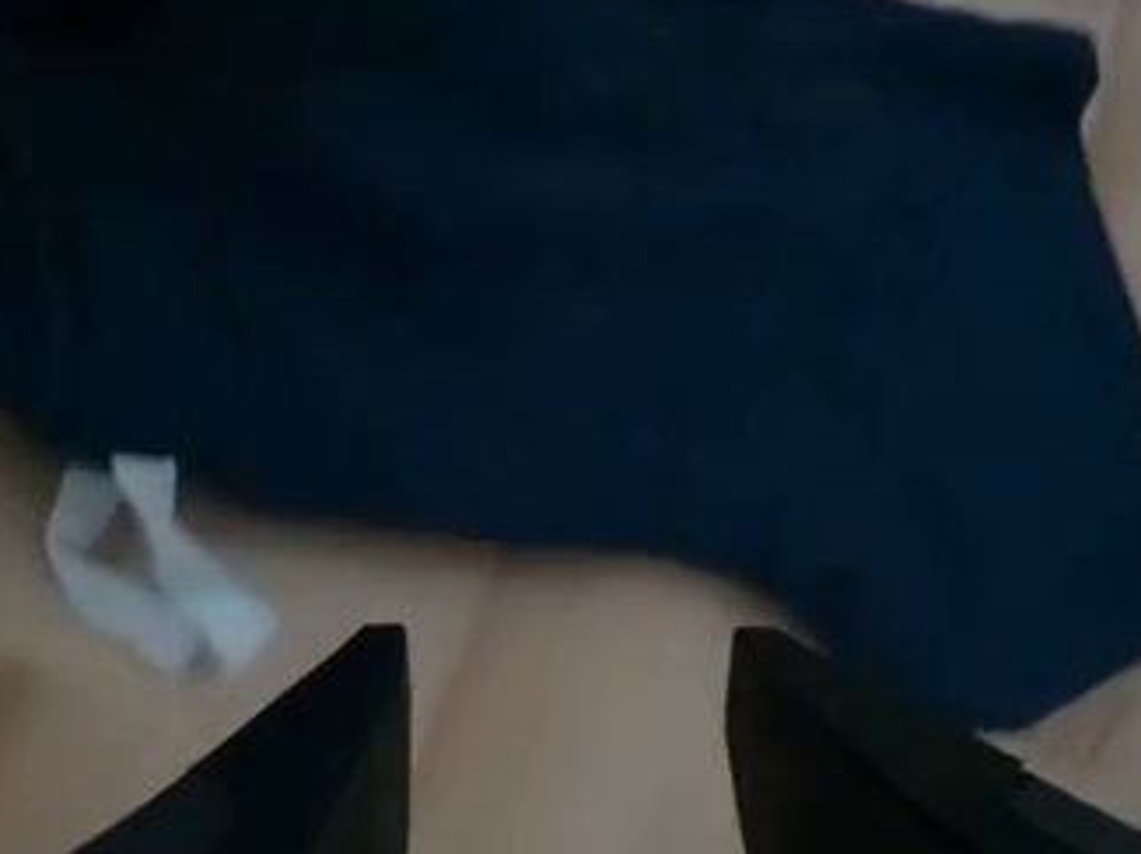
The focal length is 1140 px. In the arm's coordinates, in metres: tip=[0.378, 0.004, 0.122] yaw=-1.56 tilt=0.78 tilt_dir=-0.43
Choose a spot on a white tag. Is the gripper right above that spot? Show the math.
White tag: at (180, 607)
Where the gripper would land: (301, 791)
Offset right in the picture ≈ -0.026 m
Offset up in the picture ≈ 0.033 m
Picture right, in the arm's axes = (cos(yaw), sin(yaw)) = (cos(-1.56), sin(-1.56)) = (0.011, -1.000)
Picture up, in the arm's axes = (-sin(yaw), cos(yaw)) = (1.000, 0.011)
Move = offset right × picture right + offset up × picture up = -0.026 × (0.011, -1.000) + 0.033 × (1.000, 0.011) = (0.033, 0.026) m
New position = tip + move = (0.378, 0.004) + (0.033, 0.026) = (0.411, 0.030) m
Length of the move = √(0.033² + 0.026²) = 0.042 m
Lined up (within 0.02 m)? 0.042 ≥ 0.02, so no
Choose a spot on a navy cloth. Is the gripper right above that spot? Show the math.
Navy cloth: at (516, 222)
Where the gripper would land: (301, 791)
Offset right in the picture ≈ 0.041 m
Offset up in the picture ≈ 0.129 m
Picture right, in the arm's axes = (cos(yaw), sin(yaw)) = (cos(-1.56), sin(-1.56)) = (0.011, -1.000)
Picture up, in the arm's axes = (-sin(yaw), cos(yaw)) = (1.000, 0.011)
Move = offset right × picture right + offset up × picture up = 0.041 × (0.011, -1.000) + 0.129 × (1.000, 0.011) = (0.129, -0.040) m
New position = tip + move = (0.378, 0.004) + (0.129, -0.040) = (0.507, -0.036) m
Length of the move = √(0.129² + (-0.040)²) = 0.135 m
Lined up (within 0.02 m)? 0.135 ≥ 0.02, so no
